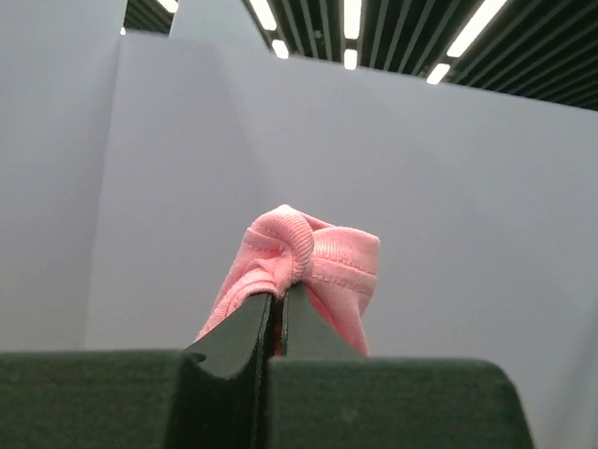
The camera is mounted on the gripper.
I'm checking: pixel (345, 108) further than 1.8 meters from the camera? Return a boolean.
False
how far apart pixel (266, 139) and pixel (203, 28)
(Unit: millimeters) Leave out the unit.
475
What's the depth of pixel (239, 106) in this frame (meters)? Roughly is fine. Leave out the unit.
0.76
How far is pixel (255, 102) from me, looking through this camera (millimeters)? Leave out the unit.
754
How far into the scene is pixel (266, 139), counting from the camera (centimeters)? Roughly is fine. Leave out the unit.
75
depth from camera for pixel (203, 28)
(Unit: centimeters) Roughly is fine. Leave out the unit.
103
